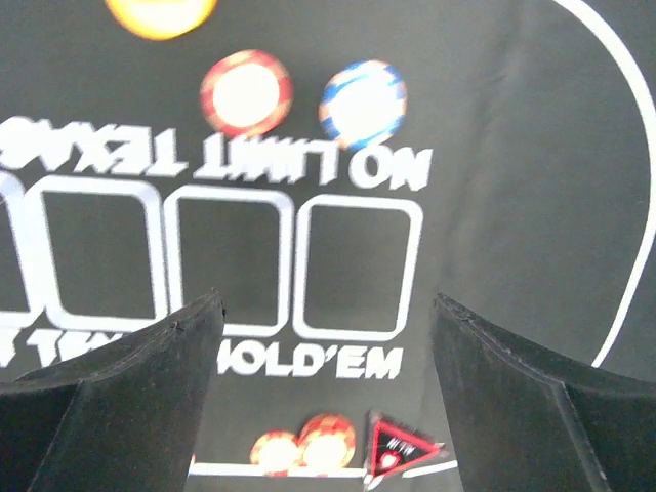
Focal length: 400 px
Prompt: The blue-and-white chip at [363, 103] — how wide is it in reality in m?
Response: 0.051

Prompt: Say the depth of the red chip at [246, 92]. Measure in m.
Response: 0.201

